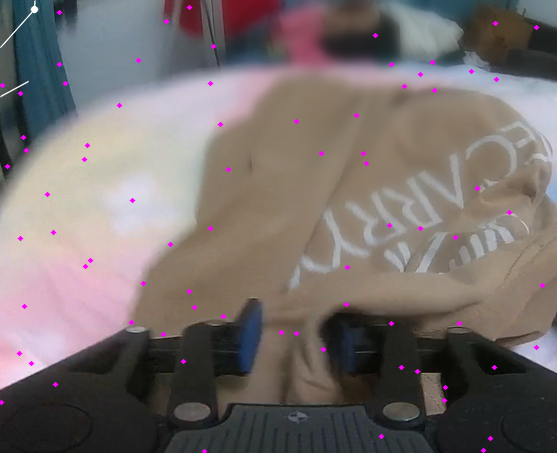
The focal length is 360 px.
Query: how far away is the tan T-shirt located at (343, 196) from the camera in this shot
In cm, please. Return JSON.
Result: {"answer_cm": 26.1}
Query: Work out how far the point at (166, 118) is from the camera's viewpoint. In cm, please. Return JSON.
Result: {"answer_cm": 38.7}
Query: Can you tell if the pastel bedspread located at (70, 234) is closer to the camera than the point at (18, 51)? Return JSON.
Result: {"answer": true}
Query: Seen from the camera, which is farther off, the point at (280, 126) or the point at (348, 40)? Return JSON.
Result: {"answer": "point at (348, 40)"}
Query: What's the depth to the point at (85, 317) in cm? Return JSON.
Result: {"answer_cm": 20.1}
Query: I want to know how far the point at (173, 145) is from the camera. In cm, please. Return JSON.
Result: {"answer_cm": 34.9}
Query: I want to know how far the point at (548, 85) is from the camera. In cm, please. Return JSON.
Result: {"answer_cm": 58.3}
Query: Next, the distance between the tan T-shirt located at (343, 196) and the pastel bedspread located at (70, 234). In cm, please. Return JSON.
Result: {"answer_cm": 21.8}
